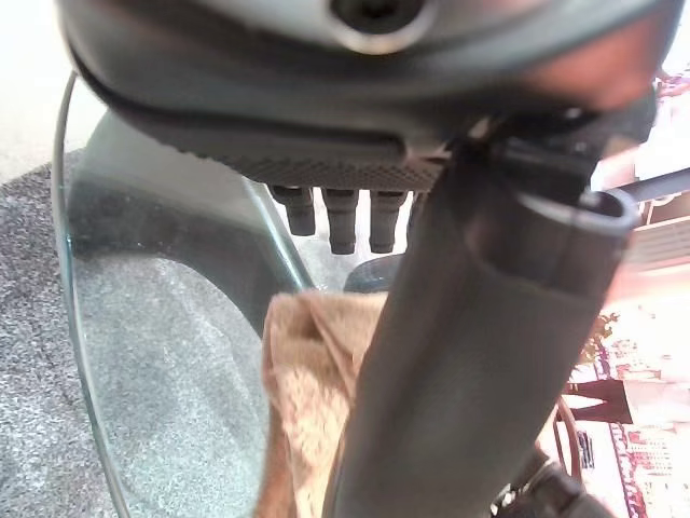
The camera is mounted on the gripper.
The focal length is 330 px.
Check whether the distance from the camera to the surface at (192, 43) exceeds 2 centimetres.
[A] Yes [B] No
[A] Yes
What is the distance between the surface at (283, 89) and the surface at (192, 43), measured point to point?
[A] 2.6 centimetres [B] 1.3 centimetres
[B] 1.3 centimetres
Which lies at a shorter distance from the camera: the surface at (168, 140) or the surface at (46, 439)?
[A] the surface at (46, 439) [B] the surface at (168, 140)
[B] the surface at (168, 140)
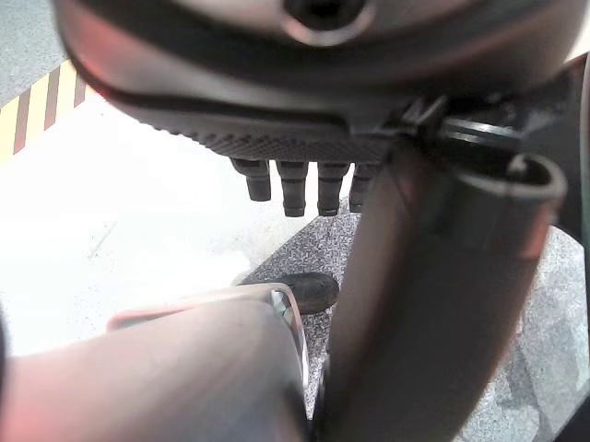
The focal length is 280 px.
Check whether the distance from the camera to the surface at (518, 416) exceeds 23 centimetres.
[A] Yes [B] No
[A] Yes
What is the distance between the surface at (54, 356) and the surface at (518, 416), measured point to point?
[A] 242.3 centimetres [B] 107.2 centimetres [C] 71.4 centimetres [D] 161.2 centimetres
[C] 71.4 centimetres
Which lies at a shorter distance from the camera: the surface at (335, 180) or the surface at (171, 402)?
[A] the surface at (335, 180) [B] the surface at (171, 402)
[B] the surface at (171, 402)
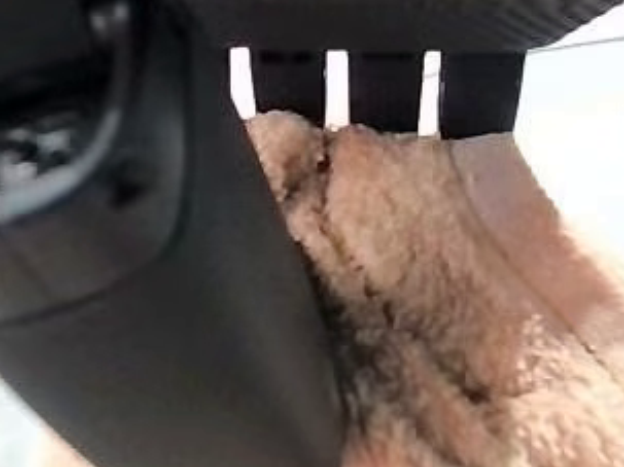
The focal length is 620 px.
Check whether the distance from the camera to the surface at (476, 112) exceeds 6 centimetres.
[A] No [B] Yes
[B] Yes
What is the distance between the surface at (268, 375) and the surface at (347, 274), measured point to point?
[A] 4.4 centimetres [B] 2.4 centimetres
[B] 2.4 centimetres
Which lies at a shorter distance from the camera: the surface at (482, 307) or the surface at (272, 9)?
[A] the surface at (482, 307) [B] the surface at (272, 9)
[B] the surface at (272, 9)
